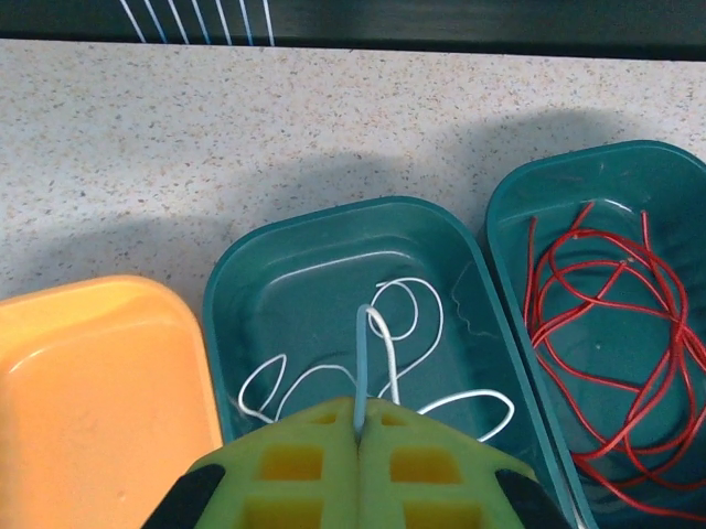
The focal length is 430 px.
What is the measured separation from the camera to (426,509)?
0.058m

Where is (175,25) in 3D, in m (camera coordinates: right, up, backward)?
(-0.147, 0.197, -0.352)

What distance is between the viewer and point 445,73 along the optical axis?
367mm

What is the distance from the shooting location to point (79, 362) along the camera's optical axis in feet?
0.933

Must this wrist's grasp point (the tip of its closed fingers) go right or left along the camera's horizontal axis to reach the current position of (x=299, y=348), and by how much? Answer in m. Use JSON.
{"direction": "left", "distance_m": 0.038}

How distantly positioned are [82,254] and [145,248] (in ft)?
0.148

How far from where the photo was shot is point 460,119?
35.5 centimetres

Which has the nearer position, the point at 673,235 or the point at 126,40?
the point at 673,235

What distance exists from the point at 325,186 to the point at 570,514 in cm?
25.7

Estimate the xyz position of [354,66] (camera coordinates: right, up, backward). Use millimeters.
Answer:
(1, 168, -365)

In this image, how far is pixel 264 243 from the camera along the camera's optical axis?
25.6cm

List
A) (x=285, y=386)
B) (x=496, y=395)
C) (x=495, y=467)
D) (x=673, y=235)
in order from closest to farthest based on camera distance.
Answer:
(x=495, y=467) < (x=496, y=395) < (x=285, y=386) < (x=673, y=235)

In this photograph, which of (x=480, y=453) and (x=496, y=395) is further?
(x=496, y=395)

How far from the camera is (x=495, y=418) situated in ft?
0.886

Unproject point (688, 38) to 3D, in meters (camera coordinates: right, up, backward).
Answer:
(0.291, 0.196, -0.369)

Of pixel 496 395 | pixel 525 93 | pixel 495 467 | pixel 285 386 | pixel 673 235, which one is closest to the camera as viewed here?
pixel 495 467

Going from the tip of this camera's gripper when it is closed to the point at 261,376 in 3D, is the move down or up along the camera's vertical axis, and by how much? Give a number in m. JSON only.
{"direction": "down", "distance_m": 0.040}

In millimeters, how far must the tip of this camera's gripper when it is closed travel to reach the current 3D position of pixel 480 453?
32

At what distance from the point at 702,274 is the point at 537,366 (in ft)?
0.517

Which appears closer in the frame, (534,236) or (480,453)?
(480,453)

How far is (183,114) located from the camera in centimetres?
34.6

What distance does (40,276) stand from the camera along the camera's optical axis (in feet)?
1.000

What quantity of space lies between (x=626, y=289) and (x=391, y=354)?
0.183m

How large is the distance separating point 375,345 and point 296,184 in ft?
0.449

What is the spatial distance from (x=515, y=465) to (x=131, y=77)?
402mm

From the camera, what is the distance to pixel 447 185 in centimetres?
33.7

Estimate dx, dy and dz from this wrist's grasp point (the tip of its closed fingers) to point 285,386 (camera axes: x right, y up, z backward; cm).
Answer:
(-4.6, -4.7, -19.2)
